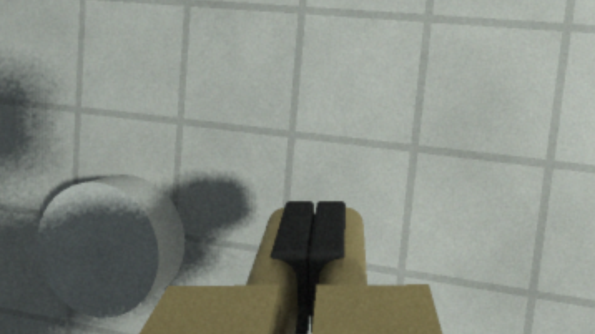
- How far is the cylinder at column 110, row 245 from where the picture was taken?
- About 247mm.
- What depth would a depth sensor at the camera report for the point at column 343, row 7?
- About 225mm.
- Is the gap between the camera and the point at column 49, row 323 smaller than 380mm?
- Yes.
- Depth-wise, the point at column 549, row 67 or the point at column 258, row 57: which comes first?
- The point at column 549, row 67.
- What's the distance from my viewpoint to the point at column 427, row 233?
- About 228mm.
